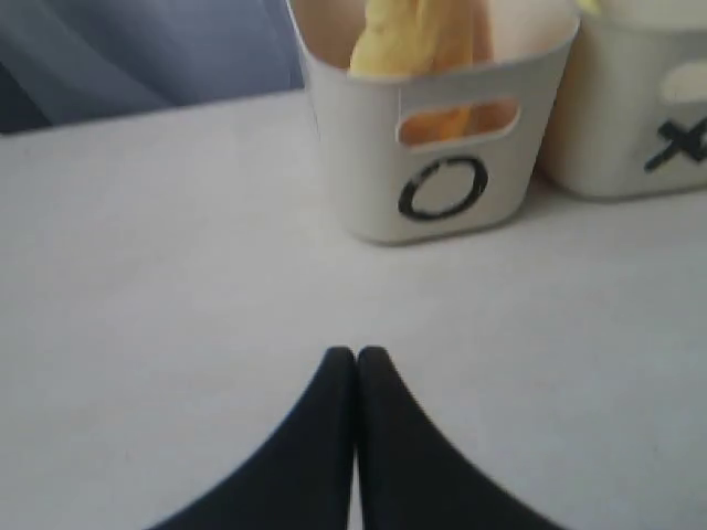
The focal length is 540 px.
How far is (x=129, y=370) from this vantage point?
0.361m

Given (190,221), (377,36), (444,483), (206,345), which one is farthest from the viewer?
(190,221)

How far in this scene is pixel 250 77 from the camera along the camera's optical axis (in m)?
0.770

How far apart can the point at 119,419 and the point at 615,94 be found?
1.270 feet

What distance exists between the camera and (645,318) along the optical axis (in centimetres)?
37.4

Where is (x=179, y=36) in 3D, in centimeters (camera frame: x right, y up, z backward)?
(-22.8, 26.9, -72.5)

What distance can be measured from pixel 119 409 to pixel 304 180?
24.6 centimetres

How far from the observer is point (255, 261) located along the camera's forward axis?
0.427m

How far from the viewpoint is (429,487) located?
2.65 inches

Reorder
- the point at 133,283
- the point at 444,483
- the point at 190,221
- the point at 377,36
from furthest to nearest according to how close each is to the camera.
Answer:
the point at 190,221
the point at 133,283
the point at 377,36
the point at 444,483

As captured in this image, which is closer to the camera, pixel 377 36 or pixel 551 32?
pixel 377 36

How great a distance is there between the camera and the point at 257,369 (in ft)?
1.173

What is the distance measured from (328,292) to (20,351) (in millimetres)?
215

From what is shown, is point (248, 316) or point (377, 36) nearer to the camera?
point (377, 36)

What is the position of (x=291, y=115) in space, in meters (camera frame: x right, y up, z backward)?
(-0.064, 0.133, -0.578)

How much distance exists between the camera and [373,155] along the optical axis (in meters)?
0.366

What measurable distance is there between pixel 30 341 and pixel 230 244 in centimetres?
15.4

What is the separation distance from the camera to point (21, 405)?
1.137 ft

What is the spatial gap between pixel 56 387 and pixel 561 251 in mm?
369

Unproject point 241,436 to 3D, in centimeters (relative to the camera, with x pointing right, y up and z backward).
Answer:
(-6.6, -11.7, -32.5)

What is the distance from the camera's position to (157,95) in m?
0.805

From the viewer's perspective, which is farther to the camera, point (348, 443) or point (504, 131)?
point (504, 131)

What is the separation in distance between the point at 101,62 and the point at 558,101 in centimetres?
63.7
